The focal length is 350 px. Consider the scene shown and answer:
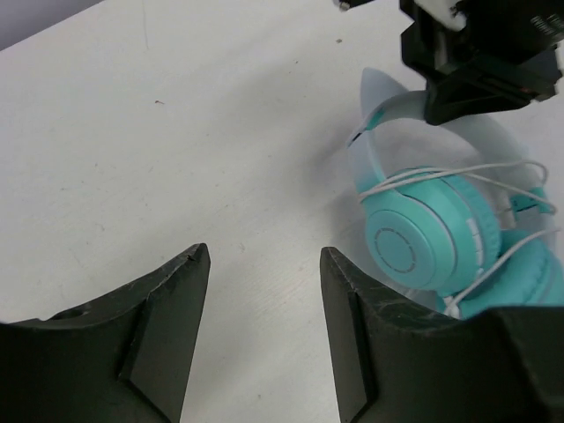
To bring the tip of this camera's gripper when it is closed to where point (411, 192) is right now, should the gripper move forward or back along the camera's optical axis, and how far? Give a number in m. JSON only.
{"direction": "forward", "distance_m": 0.067}

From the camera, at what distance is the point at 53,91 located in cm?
36.6

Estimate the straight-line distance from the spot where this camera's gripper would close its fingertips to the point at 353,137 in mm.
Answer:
147

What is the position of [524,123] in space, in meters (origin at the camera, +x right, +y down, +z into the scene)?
(0.248, -0.090, 0.340)

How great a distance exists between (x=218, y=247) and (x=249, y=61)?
20.8 cm

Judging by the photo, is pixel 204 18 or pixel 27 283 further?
pixel 204 18

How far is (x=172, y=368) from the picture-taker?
103 mm

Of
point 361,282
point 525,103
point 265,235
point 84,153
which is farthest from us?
point 84,153

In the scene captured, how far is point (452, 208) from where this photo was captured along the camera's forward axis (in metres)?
0.208

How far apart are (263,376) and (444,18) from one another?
262mm

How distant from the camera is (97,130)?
1.140 ft

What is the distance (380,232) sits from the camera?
23.6 centimetres

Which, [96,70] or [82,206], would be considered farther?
[96,70]

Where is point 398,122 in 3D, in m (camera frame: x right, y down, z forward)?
(0.123, -0.093, 0.344)

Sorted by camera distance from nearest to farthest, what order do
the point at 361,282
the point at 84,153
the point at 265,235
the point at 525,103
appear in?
1. the point at 361,282
2. the point at 525,103
3. the point at 265,235
4. the point at 84,153

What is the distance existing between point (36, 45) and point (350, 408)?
481 mm

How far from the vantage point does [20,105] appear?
1.181ft

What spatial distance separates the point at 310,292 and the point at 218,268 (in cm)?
8.0

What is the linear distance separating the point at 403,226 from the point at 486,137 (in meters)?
0.133

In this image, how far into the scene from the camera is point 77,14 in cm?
40.2

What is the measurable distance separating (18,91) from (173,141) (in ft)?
0.609

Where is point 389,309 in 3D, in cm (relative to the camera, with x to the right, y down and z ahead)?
(2.6, 2.2, 7.9)

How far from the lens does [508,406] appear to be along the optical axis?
3.5 cm

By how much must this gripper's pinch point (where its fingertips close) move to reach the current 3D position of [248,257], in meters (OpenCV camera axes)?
(-0.018, 0.020, 0.151)

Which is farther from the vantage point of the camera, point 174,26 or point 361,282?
point 174,26

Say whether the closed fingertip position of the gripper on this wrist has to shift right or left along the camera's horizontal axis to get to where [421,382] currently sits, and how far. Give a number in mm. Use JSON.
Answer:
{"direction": "right", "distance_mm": 28}

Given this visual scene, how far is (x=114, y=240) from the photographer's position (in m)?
0.308
